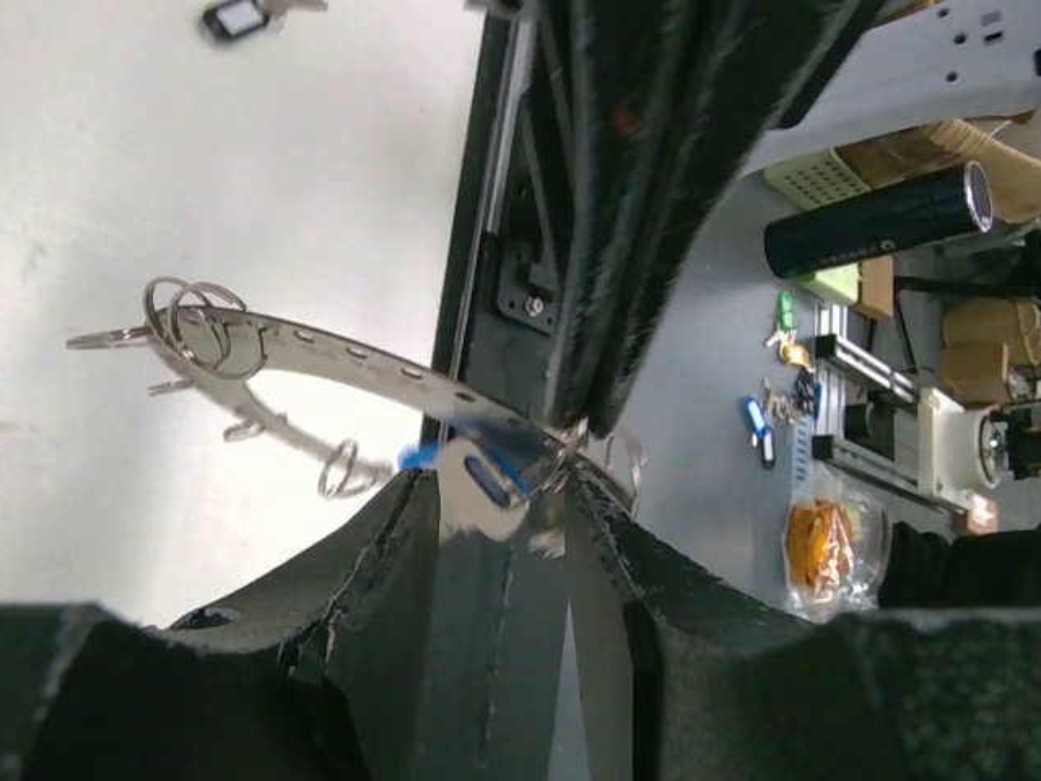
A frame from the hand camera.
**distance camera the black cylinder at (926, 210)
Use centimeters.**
68.4 centimeters

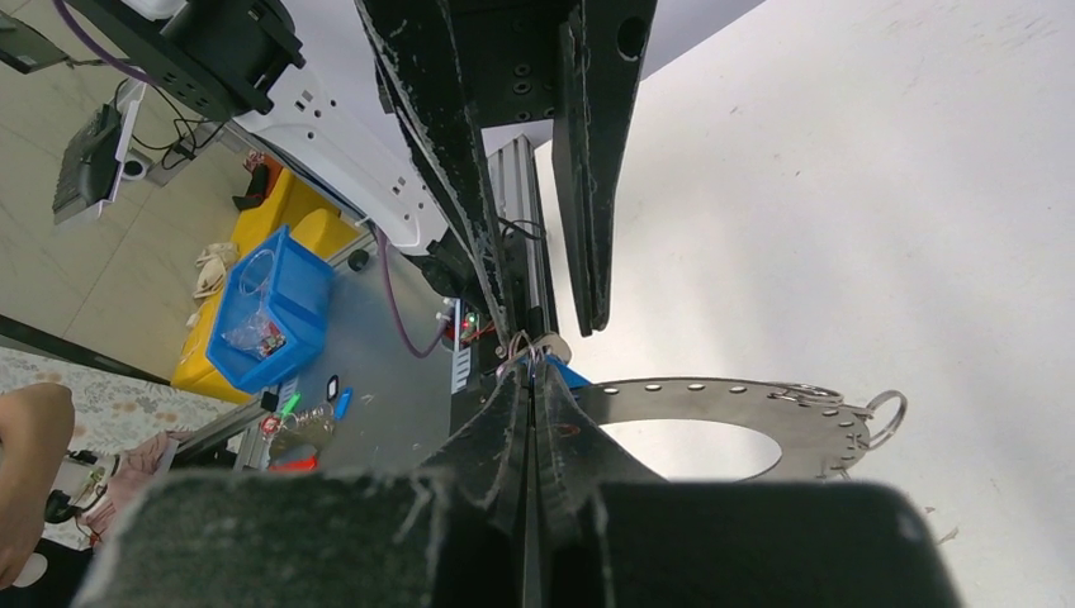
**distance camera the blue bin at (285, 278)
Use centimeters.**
87.0 centimeters

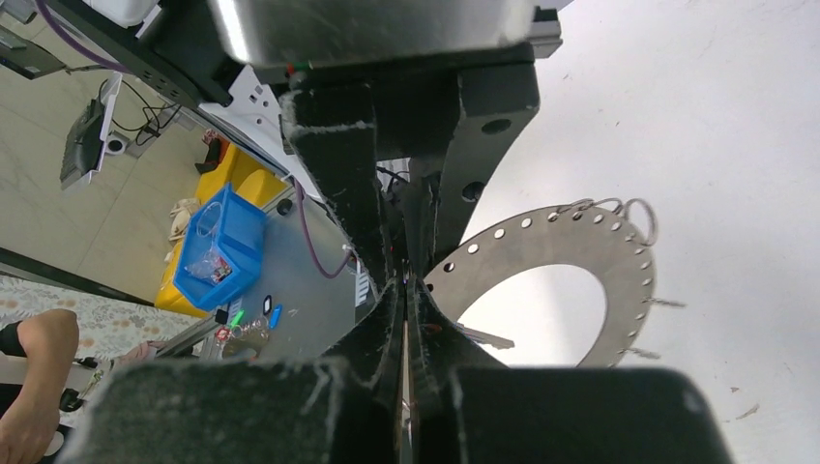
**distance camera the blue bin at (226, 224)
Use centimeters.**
86.7 centimeters

